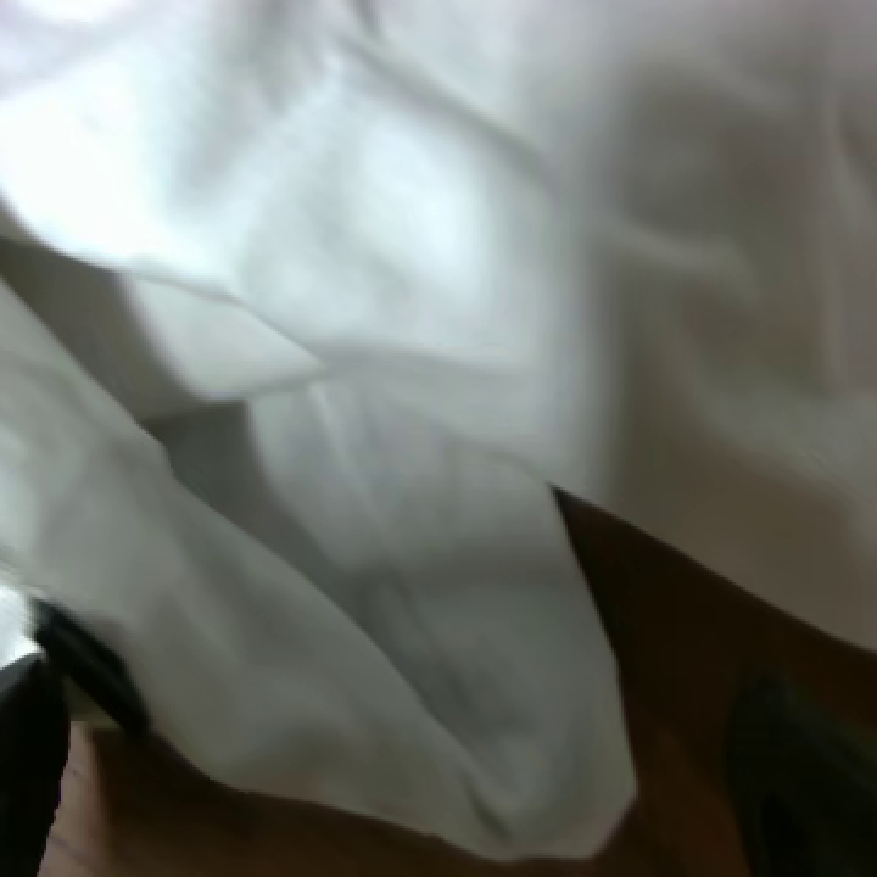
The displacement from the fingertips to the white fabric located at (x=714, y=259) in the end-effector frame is 4cm to the right, 5cm up and 4cm forward.
